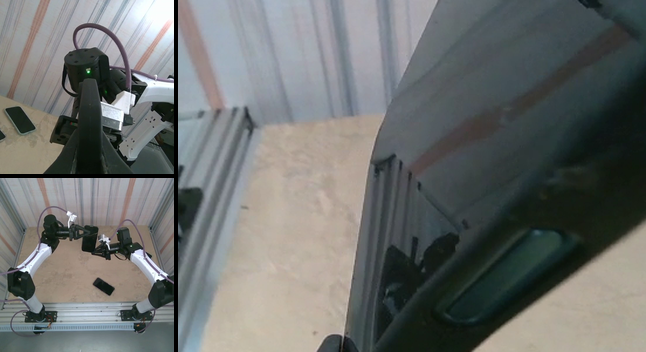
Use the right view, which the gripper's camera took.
| far object the spot at pixel column 508, row 350 vs the spot at pixel column 268, row 211 | the spot at pixel column 268, row 211 |
| deeper of the spot at pixel column 567, row 323 and the spot at pixel column 311, row 228 | the spot at pixel column 311, row 228 |
| the spot at pixel column 197, row 193 observed depth | 58cm |
| the spot at pixel column 531, row 340/the spot at pixel column 274, row 65 farther from lens | the spot at pixel column 274, row 65 |
